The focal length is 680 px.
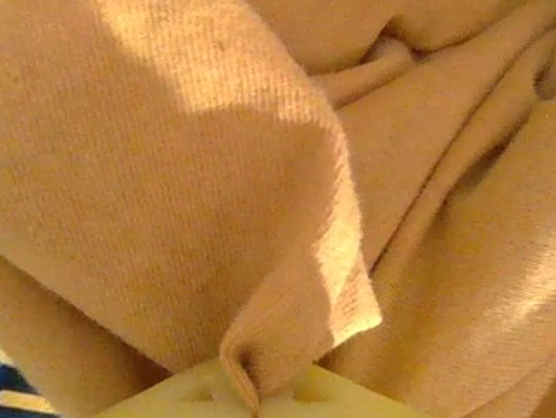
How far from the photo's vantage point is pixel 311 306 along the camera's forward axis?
83 mm

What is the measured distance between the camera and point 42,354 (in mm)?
96

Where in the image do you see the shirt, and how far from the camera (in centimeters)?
[56, 69], 7.9 centimeters

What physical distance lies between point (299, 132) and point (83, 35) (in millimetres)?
28

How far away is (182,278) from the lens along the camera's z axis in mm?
89

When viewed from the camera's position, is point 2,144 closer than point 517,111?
Yes

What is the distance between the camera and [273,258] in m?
0.09

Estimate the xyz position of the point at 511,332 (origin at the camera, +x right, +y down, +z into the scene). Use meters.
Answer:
(0.038, 0.020, 0.115)

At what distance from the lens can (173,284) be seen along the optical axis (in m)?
0.09

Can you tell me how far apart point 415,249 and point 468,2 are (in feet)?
0.15

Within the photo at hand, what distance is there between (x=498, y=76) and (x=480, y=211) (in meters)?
0.02

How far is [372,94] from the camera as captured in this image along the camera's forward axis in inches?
4.41

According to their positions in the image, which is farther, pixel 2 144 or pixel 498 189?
pixel 498 189

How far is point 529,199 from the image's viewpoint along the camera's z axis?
114mm

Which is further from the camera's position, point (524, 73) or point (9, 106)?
point (524, 73)

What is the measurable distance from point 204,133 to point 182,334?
0.03 metres

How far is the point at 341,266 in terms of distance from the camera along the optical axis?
8.4 centimetres

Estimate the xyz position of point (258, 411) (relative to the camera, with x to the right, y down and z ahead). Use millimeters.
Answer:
(-2, 22, 77)
